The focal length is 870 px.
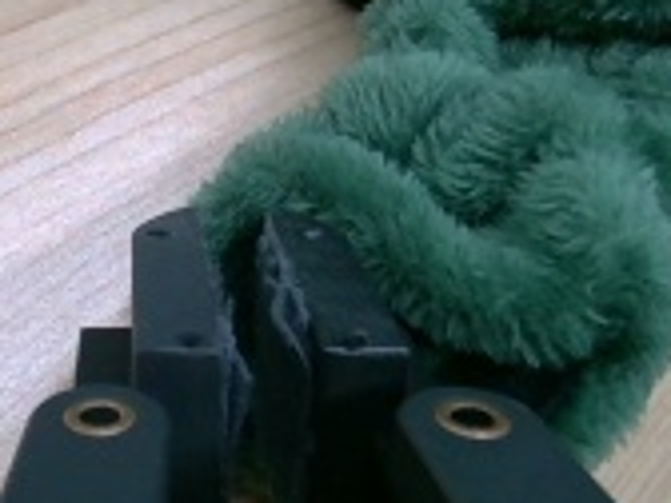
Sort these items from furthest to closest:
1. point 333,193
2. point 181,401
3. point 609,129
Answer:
1. point 609,129
2. point 333,193
3. point 181,401

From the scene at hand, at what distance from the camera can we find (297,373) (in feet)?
0.25

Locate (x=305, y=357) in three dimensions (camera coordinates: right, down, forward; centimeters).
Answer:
(-0.3, 0.9, 7.7)

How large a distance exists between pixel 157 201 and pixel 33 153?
0.062 ft

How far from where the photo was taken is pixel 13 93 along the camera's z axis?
12.1cm

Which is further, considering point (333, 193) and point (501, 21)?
point (501, 21)

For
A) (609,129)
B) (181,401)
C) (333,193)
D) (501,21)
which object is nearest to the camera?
(181,401)

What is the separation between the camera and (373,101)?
0.364 ft

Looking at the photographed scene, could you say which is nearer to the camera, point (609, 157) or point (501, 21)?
point (609, 157)

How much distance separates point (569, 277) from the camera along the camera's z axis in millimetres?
99

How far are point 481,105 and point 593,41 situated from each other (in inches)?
1.34

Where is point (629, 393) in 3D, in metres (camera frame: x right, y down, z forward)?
(0.030, 0.015, 0.101)

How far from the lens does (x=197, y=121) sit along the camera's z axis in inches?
5.31

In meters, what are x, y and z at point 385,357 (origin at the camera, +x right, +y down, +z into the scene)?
(0.004, 0.009, 0.075)

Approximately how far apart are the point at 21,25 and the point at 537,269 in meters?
0.08

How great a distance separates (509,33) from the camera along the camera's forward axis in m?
0.14

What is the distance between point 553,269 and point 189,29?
76 millimetres

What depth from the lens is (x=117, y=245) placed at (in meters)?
0.12

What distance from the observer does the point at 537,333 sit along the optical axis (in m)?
0.10

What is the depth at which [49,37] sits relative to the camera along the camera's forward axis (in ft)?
0.42

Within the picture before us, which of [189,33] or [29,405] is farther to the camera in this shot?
[189,33]

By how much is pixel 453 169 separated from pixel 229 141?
0.121ft
